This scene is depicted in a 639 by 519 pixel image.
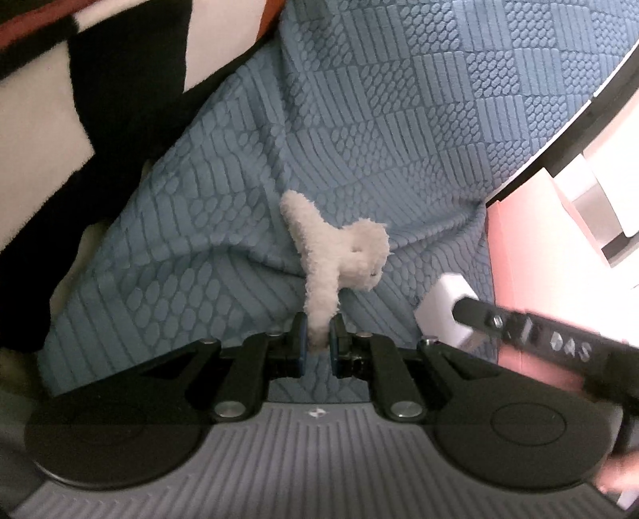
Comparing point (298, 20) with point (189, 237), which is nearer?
point (189, 237)

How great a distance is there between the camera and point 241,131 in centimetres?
24.0

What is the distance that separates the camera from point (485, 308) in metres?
0.140

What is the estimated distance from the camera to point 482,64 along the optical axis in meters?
0.250

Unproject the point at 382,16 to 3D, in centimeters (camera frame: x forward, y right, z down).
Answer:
(23.5, 6.6, -24.4)

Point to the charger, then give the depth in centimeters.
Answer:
(445, 300), 19.2 centimeters

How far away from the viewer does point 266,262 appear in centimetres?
19.9

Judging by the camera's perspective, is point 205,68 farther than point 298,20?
No

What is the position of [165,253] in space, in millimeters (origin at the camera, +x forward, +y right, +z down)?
(167, -94, 2)

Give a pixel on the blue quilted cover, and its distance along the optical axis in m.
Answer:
(360, 120), 0.312 m

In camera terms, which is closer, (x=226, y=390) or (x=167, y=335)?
(x=226, y=390)

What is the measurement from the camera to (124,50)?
0.102 meters

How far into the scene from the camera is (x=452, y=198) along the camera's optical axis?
35.8cm

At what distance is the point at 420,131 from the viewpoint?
0.328 metres

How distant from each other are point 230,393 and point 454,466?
5.3cm

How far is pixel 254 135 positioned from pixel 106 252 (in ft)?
0.520

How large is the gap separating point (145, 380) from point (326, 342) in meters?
0.089

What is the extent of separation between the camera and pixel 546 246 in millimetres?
262

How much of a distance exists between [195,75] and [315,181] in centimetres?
13.7
